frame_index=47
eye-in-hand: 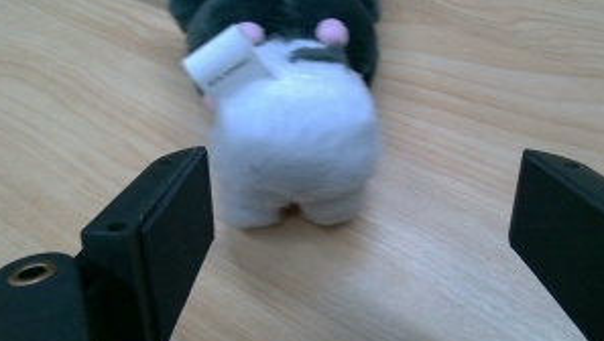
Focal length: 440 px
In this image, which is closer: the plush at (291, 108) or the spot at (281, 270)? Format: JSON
{"value": "plush at (291, 108)"}

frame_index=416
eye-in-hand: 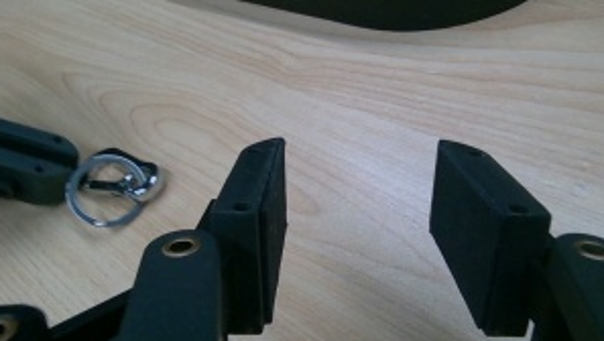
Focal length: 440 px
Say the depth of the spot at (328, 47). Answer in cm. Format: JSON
{"value_cm": 21}

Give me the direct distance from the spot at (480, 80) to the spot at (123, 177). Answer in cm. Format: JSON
{"value_cm": 16}

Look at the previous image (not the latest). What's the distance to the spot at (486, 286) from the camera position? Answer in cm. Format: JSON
{"value_cm": 13}

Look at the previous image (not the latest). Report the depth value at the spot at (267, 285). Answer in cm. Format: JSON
{"value_cm": 14}

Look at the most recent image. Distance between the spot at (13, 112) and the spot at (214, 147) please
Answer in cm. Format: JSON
{"value_cm": 15}

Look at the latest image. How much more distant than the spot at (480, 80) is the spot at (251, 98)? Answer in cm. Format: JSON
{"value_cm": 3}

